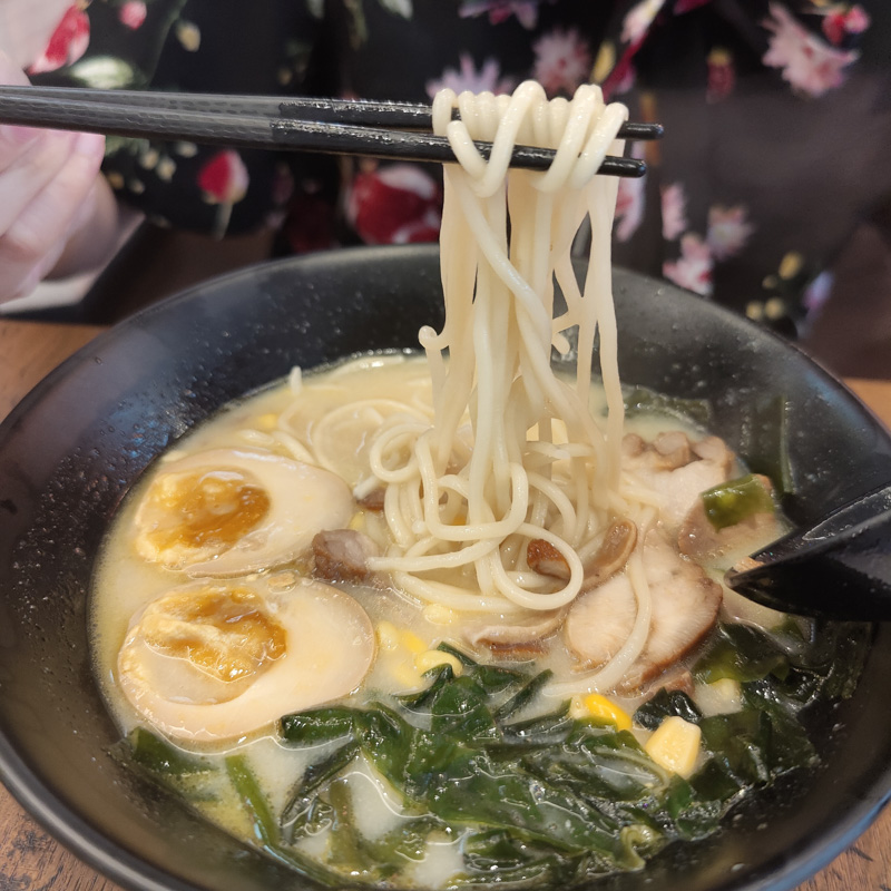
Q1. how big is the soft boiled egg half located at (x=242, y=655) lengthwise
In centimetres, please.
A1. 5.3 cm

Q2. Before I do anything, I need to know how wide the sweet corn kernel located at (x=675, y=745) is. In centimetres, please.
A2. 1.0 cm

